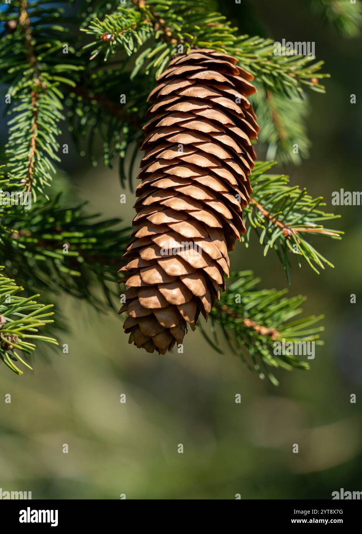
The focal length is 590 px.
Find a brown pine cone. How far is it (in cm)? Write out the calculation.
Location: (188, 196)
Edge pixels: (160, 352), (217, 53)
Apparent span = sqrt((217 - 160)**2 + (352 - 53)**2) = 304 px
True span ~ 12.0 cm
Distance from the camera = focal length * true span / apparent span = 590 * 12.0 / 304 = 23.3 cm
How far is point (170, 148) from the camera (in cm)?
23.5
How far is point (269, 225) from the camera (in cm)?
25.3
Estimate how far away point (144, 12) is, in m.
0.253
